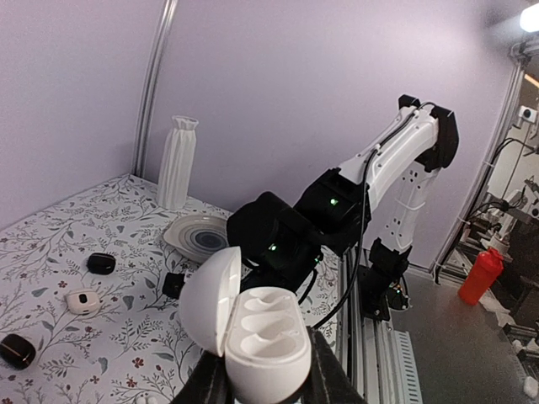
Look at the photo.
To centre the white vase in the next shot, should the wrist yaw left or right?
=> left
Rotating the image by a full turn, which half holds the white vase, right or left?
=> left
